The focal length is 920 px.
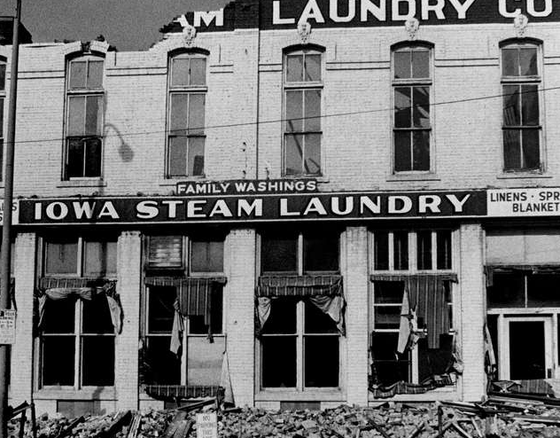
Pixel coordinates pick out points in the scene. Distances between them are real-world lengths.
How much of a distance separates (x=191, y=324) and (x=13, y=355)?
14.0 feet

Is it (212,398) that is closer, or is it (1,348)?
(1,348)

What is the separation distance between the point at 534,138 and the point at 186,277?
28.1 ft

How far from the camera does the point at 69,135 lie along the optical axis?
72.4 ft

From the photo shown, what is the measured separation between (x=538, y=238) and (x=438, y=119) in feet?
11.4

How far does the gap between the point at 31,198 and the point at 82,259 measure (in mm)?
1894

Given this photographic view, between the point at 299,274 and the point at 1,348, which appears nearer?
the point at 1,348

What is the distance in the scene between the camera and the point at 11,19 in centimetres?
2269

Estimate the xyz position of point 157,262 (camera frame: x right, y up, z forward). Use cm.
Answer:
(-287, -100, 2153)

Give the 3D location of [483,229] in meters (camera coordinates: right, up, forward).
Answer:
(4.55, -0.23, 20.82)

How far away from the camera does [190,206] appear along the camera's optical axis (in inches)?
835

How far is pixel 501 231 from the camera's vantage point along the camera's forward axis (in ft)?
68.8

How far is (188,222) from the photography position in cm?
2124

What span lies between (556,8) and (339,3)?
4.91 m

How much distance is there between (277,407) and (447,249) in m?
5.25

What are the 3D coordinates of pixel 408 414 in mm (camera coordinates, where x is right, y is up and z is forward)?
(2712, -4141, 19651)

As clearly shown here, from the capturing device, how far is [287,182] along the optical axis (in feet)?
69.5

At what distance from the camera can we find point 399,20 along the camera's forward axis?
21.5 m

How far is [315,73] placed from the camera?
21754 millimetres

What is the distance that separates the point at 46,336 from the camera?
21603 millimetres

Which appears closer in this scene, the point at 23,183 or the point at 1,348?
the point at 1,348
